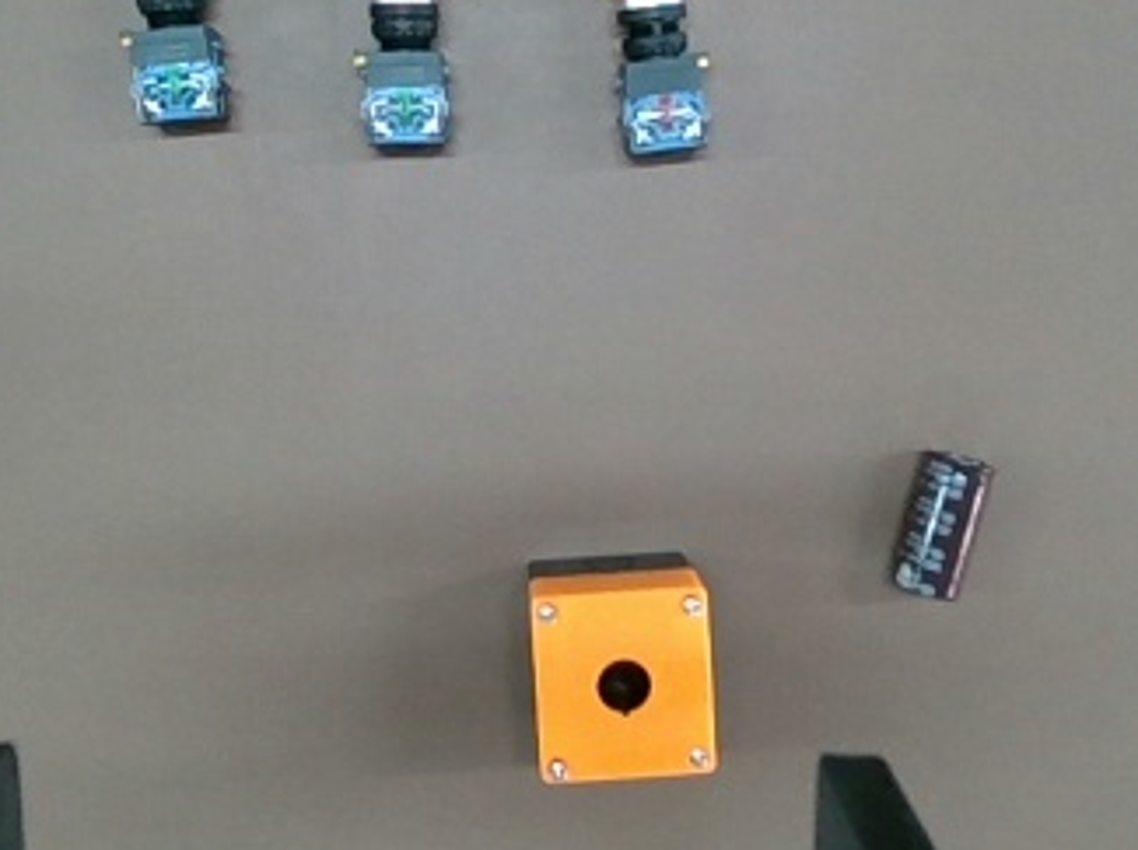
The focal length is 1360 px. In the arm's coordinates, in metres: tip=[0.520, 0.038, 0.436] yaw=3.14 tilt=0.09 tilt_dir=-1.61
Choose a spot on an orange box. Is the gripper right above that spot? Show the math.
Orange box: at (625, 624)
Spot straight below the gripper: (484, 407)
Gap right in the picture ≈ 0.056 m
Gap up in the picture ≈ -0.084 m
Picture right, in the arm's axes = (cos(yaw), sin(yaw)) = (cos(3.14), sin(3.14)) = (-1.000, 0.002)
Picture up, in the arm's axes = (-sin(yaw), cos(yaw)) = (-0.002, -1.000)
Move = gap right · picture right + gap up · picture up = 0.056 · (-1.000, 0.002) + (-0.084) · (-0.002, -1.000) = (-0.056, 0.084) m
Goal = tip + move = (0.520, 0.038) + (-0.056, 0.084) = (0.464, 0.122) m
Length of the move = √((-0.056)² + 0.084²) = 0.101 m
Lined up (within 0.02 m)? 0.101 ≥ 0.02, so no
